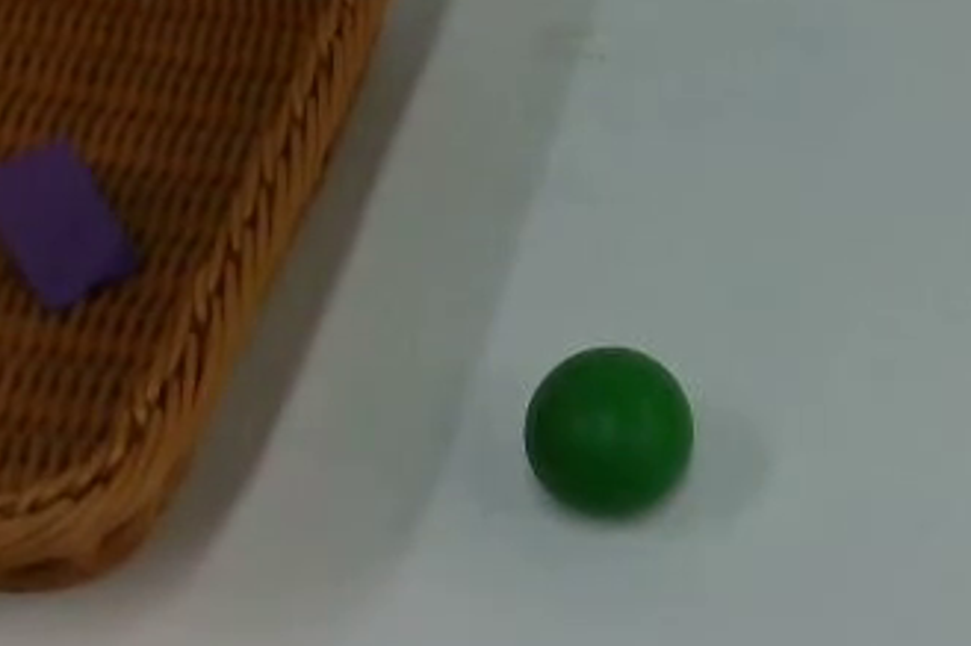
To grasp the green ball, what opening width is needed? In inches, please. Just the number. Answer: 1.7
